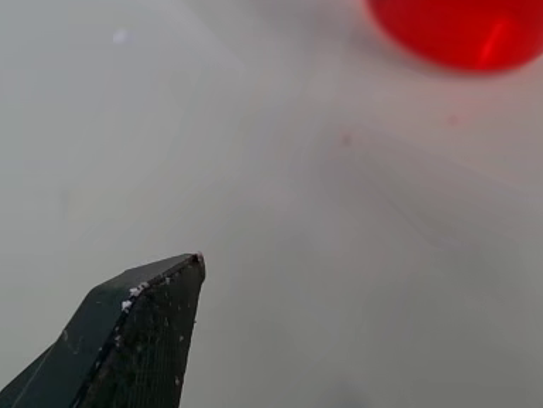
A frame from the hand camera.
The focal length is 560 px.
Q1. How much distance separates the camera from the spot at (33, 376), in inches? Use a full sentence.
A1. The depth of the spot at (33, 376) is 2.5 inches.

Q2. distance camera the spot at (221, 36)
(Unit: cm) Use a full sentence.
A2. The camera sees the spot at (221, 36) at a depth of 21.5 centimetres.

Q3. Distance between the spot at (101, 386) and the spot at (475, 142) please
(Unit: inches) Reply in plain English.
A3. Straight-line distance, the spot at (101, 386) to the spot at (475, 142): 6.3 inches.

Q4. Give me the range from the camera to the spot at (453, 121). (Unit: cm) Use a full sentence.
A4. The estimated depth of the spot at (453, 121) from the camera is 19.5 centimetres.

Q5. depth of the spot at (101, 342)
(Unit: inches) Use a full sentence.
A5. From the viewpoint of this photo, the spot at (101, 342) is 2.6 inches away.

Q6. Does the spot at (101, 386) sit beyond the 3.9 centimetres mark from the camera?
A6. Yes

